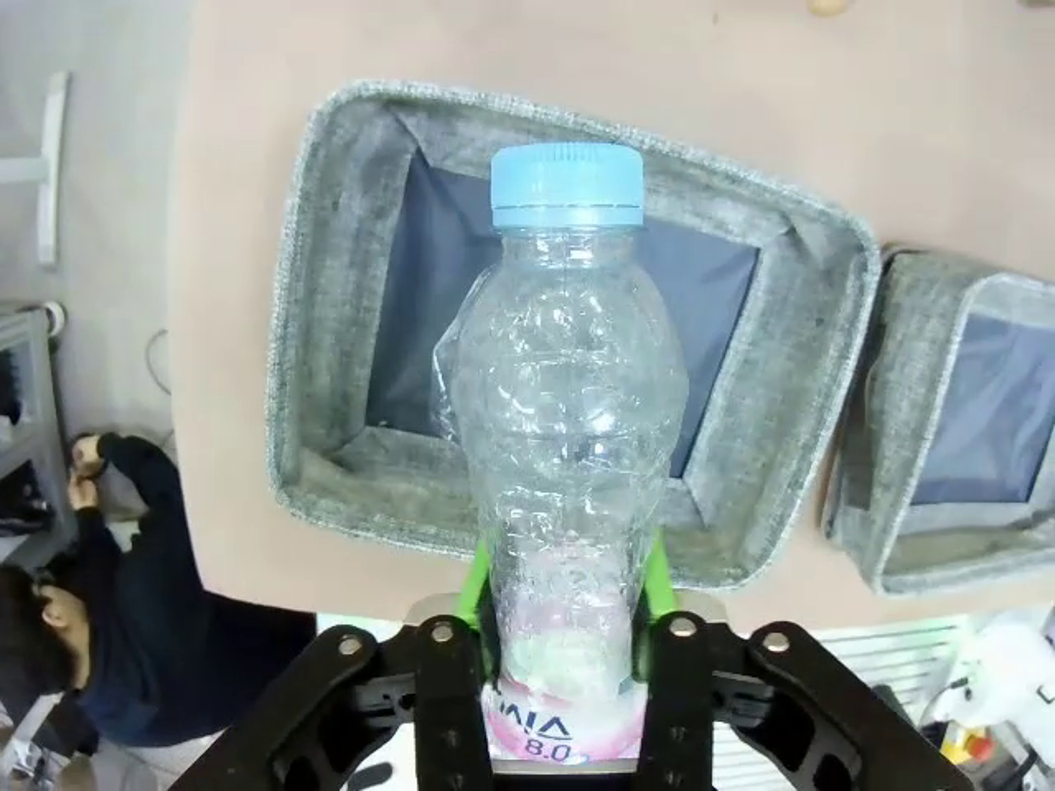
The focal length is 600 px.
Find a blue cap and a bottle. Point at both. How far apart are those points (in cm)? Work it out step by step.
Blue cap: at (548, 185), depth ≈ 10.1 cm
Bottle: at (569, 383), depth ≈ 10.4 cm
Gap across the image ≈ 3.5 cm
Depth gap = 10.4 - 10.1 = 0.3 cm
Total distance = √(gap across the image² + depth gap²) = √(3.5² + 0.3²) = 3.5 cm
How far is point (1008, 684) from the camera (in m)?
0.565
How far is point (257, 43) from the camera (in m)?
0.281
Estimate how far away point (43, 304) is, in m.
1.136
